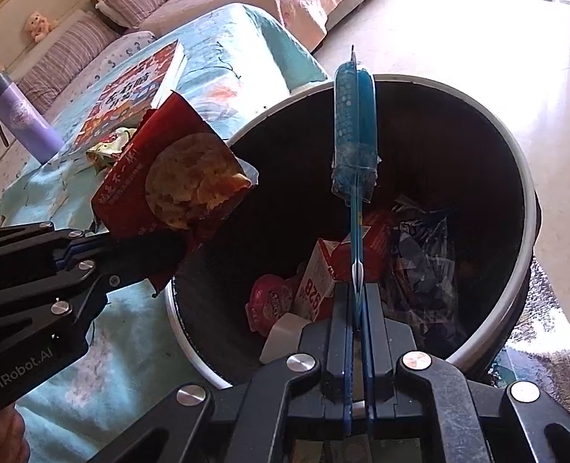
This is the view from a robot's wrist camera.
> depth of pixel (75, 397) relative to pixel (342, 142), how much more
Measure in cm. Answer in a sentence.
Relative to pixel (342, 142), pixel (75, 397) is further back by 10.4 centimeters.
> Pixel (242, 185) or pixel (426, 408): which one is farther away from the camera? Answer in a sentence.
When pixel (242, 185) and pixel (426, 408) are compared by camera distance, the farther is pixel (242, 185).
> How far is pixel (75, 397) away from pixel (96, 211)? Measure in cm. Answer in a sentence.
The straight-line distance between pixel (75, 397) and pixel (96, 211) is 17.9 centimeters.
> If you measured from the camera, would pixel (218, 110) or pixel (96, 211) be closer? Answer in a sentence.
Between pixel (218, 110) and pixel (96, 211), the one closer to the camera is pixel (96, 211).
